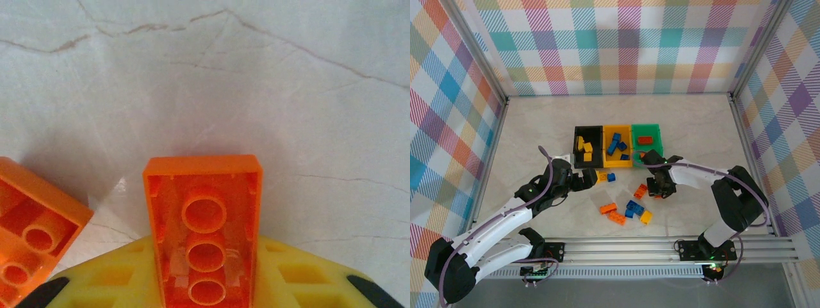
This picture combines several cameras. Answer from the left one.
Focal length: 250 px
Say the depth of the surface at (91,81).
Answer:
7.6 centimeters
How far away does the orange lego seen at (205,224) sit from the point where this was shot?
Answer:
7.4 centimeters
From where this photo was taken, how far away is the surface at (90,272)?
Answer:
6.6 centimeters
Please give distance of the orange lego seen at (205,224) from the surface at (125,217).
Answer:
3.4 centimeters
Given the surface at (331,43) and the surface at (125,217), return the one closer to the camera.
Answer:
The surface at (331,43)
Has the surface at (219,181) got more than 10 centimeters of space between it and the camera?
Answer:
No
